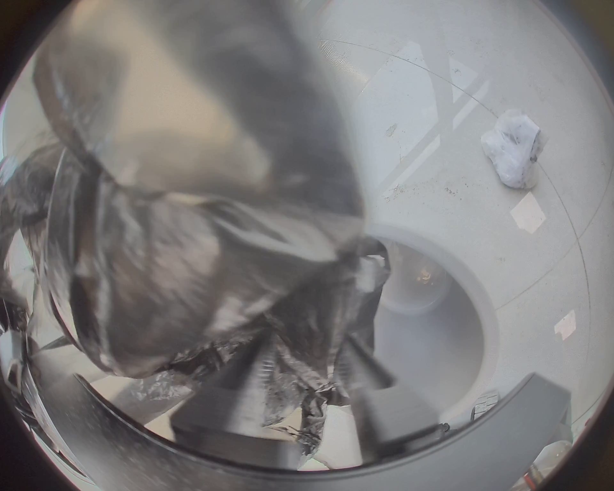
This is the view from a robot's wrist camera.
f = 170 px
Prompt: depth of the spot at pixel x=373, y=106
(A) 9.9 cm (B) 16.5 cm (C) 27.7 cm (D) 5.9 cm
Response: C

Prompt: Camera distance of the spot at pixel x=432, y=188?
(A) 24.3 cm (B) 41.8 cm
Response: A

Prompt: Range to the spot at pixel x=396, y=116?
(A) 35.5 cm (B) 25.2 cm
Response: B

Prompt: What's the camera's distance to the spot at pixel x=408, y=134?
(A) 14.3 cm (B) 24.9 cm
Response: B

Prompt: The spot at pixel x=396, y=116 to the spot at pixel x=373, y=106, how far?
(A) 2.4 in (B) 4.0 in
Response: A

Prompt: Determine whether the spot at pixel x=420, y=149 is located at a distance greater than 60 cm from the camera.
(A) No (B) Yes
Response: A

